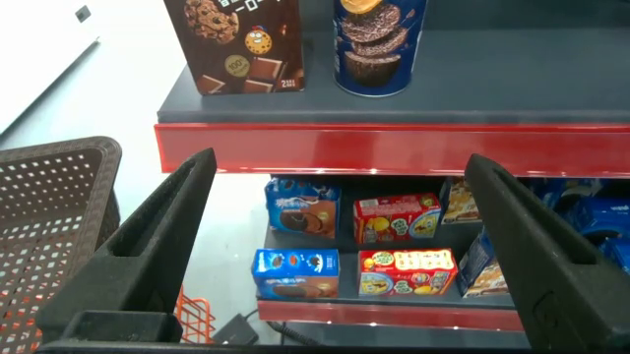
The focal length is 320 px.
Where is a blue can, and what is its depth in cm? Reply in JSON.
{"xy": [377, 24], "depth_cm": 20.3}
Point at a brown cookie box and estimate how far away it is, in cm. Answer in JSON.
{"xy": [237, 65], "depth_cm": 23.3}
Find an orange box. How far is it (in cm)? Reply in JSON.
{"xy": [408, 271], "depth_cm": 46.6}
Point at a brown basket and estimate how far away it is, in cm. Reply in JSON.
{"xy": [60, 216], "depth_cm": 33.7}
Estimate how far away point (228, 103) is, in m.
0.246
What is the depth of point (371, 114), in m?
0.233
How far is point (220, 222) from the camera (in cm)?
116.3
